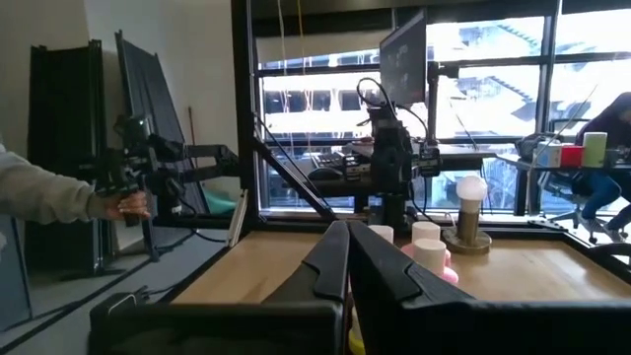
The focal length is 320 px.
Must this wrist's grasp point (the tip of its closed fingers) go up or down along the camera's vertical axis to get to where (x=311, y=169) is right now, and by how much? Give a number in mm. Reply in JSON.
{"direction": "up", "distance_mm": 54}

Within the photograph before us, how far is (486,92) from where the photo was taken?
3.484m

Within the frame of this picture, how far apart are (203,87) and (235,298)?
3597 mm

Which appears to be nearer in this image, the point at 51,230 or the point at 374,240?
the point at 374,240

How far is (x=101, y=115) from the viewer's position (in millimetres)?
2471

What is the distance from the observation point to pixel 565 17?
326.5 cm

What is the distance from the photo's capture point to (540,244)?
2.255ft

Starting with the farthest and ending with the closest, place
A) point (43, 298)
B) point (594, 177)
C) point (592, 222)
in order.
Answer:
point (592, 222), point (594, 177), point (43, 298)

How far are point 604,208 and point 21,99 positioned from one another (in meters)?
4.942

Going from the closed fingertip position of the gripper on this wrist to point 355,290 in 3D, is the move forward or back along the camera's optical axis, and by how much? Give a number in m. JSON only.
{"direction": "back", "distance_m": 0.018}

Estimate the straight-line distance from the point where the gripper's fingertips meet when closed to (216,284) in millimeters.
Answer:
504

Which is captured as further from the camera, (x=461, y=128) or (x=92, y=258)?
(x=461, y=128)

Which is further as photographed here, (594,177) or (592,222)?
(592,222)

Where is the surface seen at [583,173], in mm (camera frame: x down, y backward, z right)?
(-30, -2077, 1711)

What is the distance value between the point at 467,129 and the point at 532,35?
45.49 inches

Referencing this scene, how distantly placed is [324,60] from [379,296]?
3.805 metres

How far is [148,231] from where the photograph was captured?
2.830 meters

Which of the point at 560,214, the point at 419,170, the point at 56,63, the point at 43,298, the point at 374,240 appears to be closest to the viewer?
the point at 374,240

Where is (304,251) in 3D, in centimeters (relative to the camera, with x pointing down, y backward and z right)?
(15.7, -67.7, -3.8)

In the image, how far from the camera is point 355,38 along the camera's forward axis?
3528 millimetres

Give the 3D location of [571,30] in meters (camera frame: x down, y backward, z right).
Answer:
(-1.527, -3.278, 2.578)

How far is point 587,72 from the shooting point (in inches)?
130.55

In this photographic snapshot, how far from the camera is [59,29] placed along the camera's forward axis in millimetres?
2504

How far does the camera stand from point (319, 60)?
3.632 m

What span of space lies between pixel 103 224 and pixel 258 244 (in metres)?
2.531

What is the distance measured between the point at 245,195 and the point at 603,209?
3260 millimetres

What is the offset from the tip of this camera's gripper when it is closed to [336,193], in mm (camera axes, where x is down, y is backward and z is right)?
(37, -999, 40)
